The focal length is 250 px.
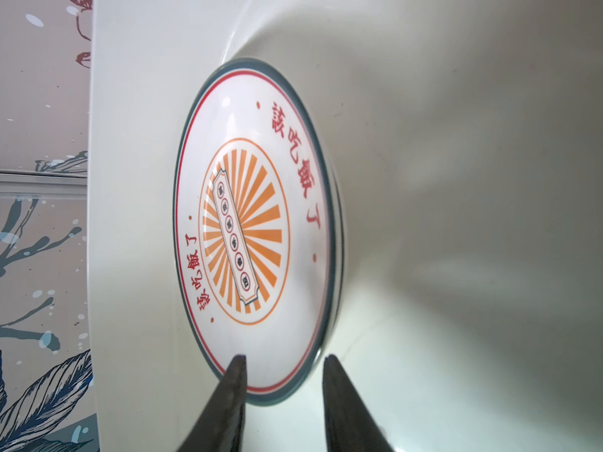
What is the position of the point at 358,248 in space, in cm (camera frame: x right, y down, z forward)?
(2.6, 1.0, 12.1)

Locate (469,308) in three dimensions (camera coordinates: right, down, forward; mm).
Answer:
(57, 26, 92)

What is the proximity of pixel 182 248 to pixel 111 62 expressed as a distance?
129 mm

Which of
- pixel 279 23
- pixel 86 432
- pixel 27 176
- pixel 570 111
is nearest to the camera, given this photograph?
pixel 570 111

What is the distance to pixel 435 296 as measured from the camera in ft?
0.33

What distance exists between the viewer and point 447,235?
9.4 cm

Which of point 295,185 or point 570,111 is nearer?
point 570,111

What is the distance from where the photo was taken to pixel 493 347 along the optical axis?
0.09 m

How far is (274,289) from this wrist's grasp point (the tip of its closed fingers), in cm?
4.9

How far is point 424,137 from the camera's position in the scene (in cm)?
9.5

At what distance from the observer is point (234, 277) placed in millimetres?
167

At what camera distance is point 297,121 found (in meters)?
0.11

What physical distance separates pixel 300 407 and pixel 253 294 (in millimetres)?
70

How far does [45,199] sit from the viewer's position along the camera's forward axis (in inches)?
19.48

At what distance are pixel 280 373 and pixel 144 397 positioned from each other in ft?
0.53

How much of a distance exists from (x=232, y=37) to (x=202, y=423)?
0.18 m

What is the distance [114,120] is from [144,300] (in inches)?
6.42

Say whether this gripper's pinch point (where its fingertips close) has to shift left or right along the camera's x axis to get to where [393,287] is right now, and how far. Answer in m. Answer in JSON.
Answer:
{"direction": "right", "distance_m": 0.046}

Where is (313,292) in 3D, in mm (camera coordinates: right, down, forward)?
(5, 28, 117)

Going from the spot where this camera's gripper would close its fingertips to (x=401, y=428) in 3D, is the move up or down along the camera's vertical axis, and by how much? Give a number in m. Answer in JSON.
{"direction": "down", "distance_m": 0.031}

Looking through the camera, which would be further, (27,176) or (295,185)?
(27,176)

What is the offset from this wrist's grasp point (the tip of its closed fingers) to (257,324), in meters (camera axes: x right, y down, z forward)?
(-0.019, 0.006, 0.055)

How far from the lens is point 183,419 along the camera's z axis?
0.21 meters

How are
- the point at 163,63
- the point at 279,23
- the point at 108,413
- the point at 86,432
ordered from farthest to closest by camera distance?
1. the point at 86,432
2. the point at 108,413
3. the point at 163,63
4. the point at 279,23

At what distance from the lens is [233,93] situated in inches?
5.68

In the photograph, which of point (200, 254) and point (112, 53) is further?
point (200, 254)

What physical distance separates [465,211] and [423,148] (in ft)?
0.08
